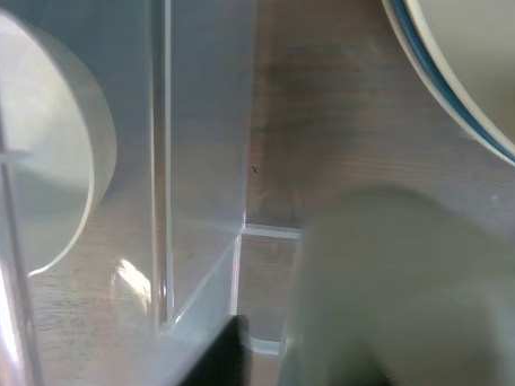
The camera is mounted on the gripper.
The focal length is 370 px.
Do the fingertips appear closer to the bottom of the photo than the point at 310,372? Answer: no
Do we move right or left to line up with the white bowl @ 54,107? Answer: left
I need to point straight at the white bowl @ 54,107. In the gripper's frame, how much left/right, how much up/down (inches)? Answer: left by 4.3 in, up by 1.5 in
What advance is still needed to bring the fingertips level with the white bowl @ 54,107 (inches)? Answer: about 4.1 in
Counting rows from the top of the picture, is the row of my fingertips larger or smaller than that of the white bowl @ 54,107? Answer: larger
